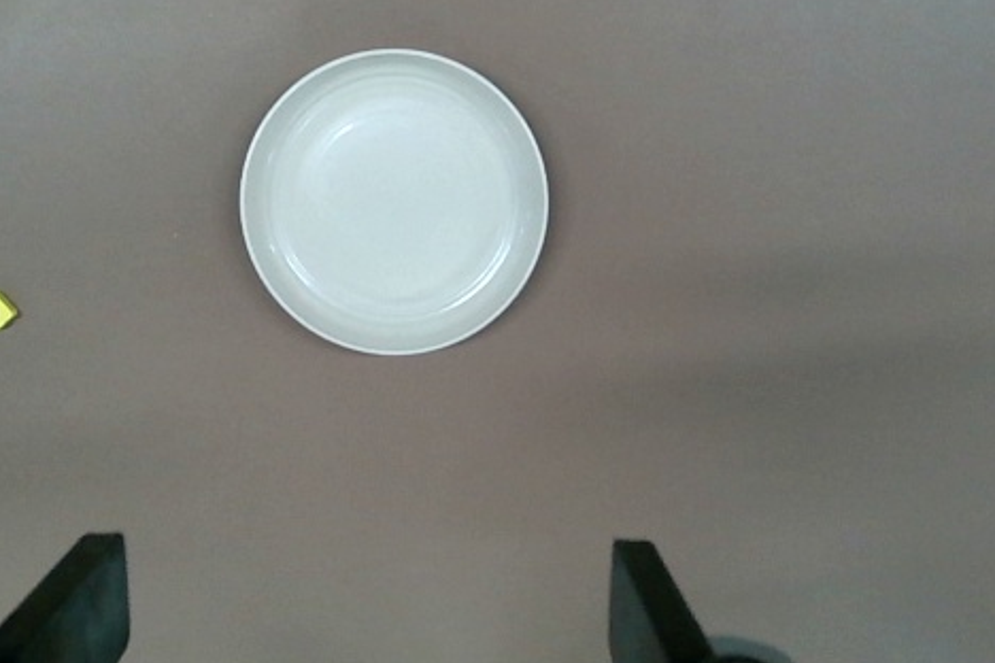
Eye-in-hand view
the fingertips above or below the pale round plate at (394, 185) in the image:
below
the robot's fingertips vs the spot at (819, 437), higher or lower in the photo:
lower
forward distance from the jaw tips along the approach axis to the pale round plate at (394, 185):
15.6 in
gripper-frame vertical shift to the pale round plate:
up: 2.5 in
